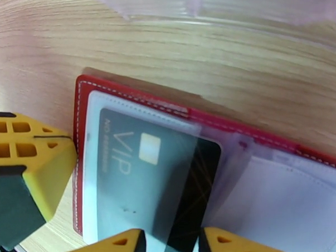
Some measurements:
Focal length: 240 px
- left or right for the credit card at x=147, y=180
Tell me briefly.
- Confirmed: left.
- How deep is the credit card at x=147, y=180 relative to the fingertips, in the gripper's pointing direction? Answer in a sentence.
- I'd say 1.7 centimetres.
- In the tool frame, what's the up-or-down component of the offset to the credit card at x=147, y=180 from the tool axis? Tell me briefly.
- Target offset 1.9 centimetres up.
